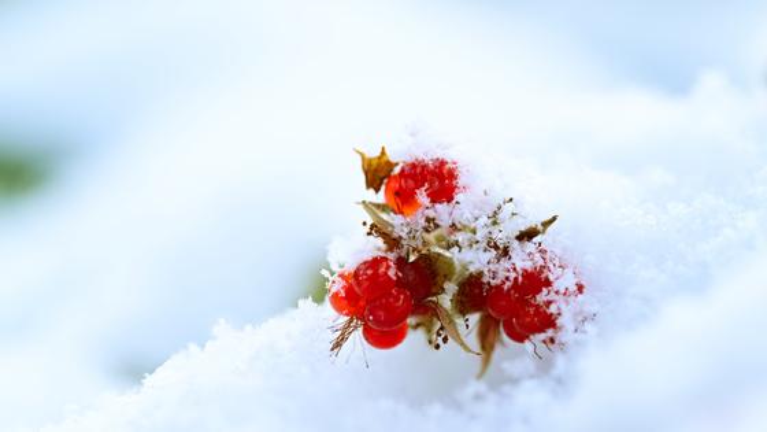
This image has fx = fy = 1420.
**Question:** How far away from the viewer does the red berry at (423, 181) sit? Give it in centimeters. A rough figure will do. Just the number.
**Answer:** 20

**Question:** What is the distance between the camera and the dried leaf at (488, 340)? Give it in centimeters. A rough figure will do. Just the number.
**Answer:** 19

**Question:** Could you estimate how far the surface at (352, 261) is from the camera? Give it in centimeters. A rough figure will do. Just the number.
**Answer:** 20

**Question:** Estimate the distance between the camera and the surface at (719, 213). Give it in centimeters. A rough figure will do. Just the number.
**Answer:** 20

**Question:** how far is the surface at (719, 213) from the surface at (352, 261) in real life
Give it in centimeters. A rough figure will do. Just the number.
**Answer:** 5

**Question:** Please report the distance between the lens and the surface at (537, 244). Give it in centimeters. A rough figure will do. Just the number.
**Answer:** 20

